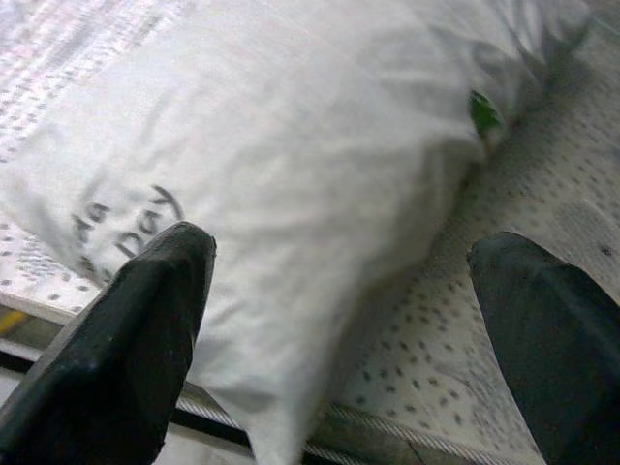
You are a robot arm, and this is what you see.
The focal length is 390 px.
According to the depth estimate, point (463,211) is 45.4 cm from the camera.
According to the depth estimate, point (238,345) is 25.9 cm from the camera.
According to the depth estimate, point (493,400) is 35.4 cm from the camera.
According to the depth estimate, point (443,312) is 39.4 cm from the camera.
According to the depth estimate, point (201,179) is 27.7 cm from the camera.
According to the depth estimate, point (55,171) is 31.7 cm from the camera.
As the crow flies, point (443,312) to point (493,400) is 8.8 cm.
